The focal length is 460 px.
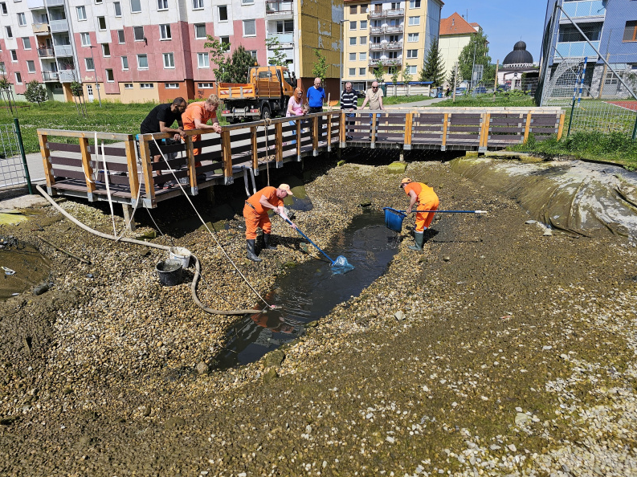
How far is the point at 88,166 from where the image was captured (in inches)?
356

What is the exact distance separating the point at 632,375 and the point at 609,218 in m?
5.52

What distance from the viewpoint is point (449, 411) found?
4934mm

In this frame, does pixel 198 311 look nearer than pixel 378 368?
No

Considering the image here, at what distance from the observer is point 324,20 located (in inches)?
1601

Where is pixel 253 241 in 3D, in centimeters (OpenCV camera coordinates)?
(-136, 6, 950)

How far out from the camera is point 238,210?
11542mm

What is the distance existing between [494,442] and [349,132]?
45.8 ft

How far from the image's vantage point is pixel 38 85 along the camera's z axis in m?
43.2

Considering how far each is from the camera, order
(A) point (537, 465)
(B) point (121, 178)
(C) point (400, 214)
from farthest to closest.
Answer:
1. (C) point (400, 214)
2. (B) point (121, 178)
3. (A) point (537, 465)

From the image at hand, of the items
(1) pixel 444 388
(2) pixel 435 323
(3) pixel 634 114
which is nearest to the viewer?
(1) pixel 444 388

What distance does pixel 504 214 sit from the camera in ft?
38.1

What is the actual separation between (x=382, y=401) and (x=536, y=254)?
525 centimetres

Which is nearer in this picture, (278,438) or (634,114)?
(278,438)

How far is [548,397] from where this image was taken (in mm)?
4998

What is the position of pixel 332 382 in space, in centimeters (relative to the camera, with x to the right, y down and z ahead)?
(18, 178, 564)

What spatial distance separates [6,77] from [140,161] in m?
51.0

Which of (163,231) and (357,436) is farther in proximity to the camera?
(163,231)

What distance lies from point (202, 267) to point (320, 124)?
8.66 m

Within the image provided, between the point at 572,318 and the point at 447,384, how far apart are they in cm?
243

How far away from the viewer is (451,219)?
12.0 metres

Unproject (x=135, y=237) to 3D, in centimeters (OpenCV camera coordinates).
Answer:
(-361, -2, 893)

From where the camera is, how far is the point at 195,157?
994 cm
